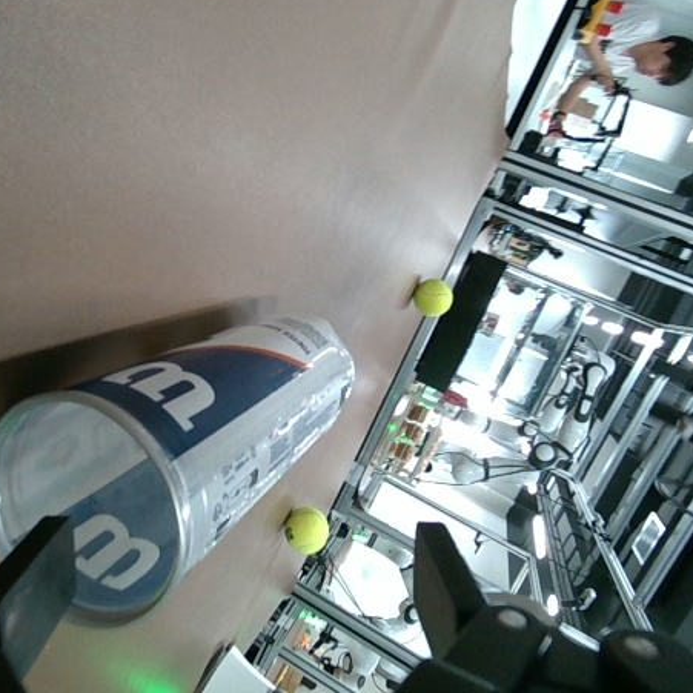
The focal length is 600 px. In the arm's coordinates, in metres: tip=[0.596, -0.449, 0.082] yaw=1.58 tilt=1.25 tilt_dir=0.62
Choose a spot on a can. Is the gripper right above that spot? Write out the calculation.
Can: at (152, 454)
Where the gripper would land: (184, 519)
Offset right in the image ≈ 0.009 m, after correcting for the viewing angle (in raw pixels, the point is left of the landing spot)
Offset up in the image ≈ 0.013 m
Image right, in the arm's axes = (cos(yaw), sin(yaw)) = (cos(1.58), sin(1.58)) = (-0.009, 1.000)
Image up, in the arm's axes = (-sin(yaw), cos(yaw)) = (-1.000, -0.009)
Move = offset right · image right + offset up · image up = 0.009 · (-0.009, 1.000) + 0.013 · (-1.000, -0.009) = (-0.013, 0.009) m
New position = tip + move = (0.596, -0.449) + (-0.013, 0.009) = (0.583, -0.440) m
Length of the move = √((-0.013)² + 0.009²) = 0.016 m
Lined up (within 0.02 m)? 0.016 < 0.02, so yes
